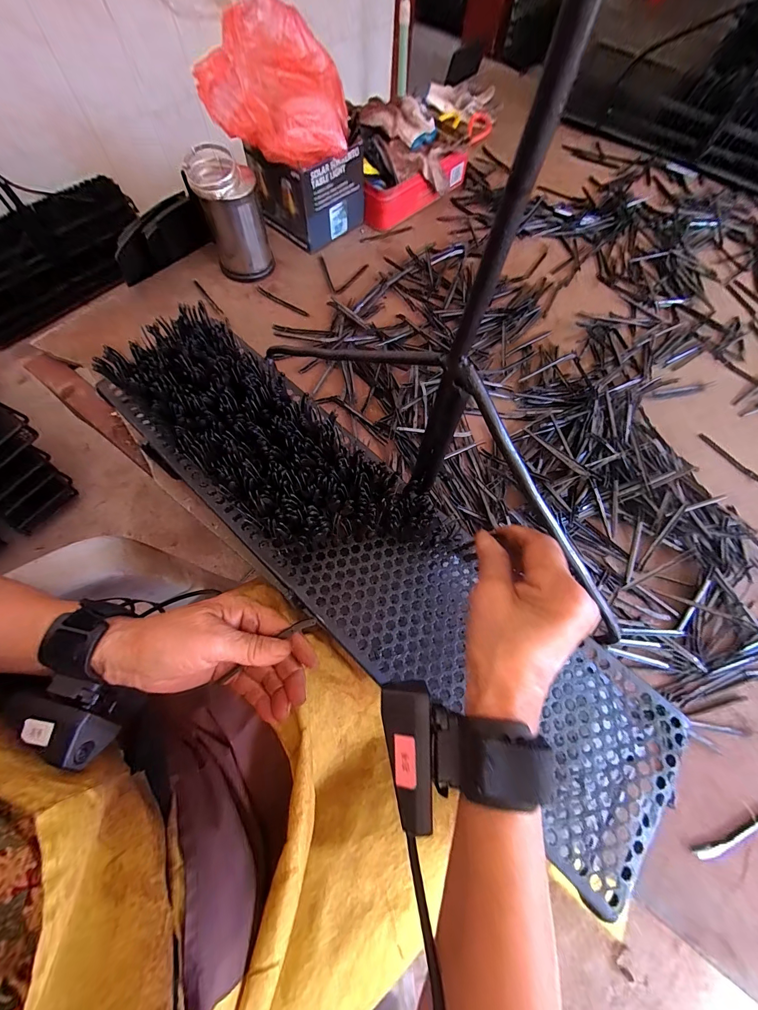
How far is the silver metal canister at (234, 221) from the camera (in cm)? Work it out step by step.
Opposite edges: (203, 143), (261, 280)
Real span ~ 21.1 cm
Span in pixels = sqrt((261 - 203)**2 + (280 - 143)**2) = 149 px
Focal length ~ 340 px
Depth = focal length * real span / span in pixels = 340 * 21.1 / 149 = 48.1 cm
